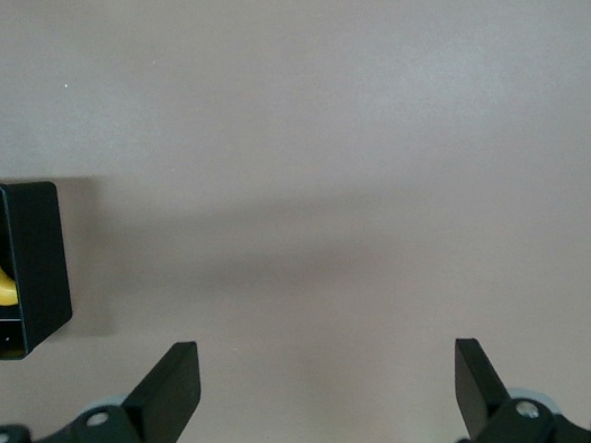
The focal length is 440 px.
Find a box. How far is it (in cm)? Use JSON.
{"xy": [33, 256], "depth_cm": 59.3}
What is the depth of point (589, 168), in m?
0.600
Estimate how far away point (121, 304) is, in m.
0.673
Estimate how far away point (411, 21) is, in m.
0.589
